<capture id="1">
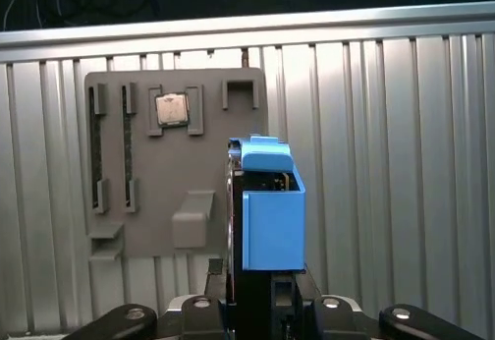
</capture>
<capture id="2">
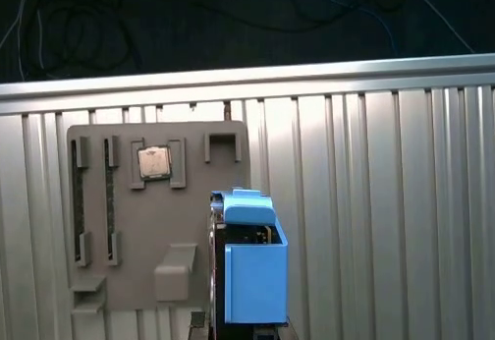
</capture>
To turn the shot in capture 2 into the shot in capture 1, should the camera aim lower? Yes.
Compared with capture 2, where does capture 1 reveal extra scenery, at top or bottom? Bottom.
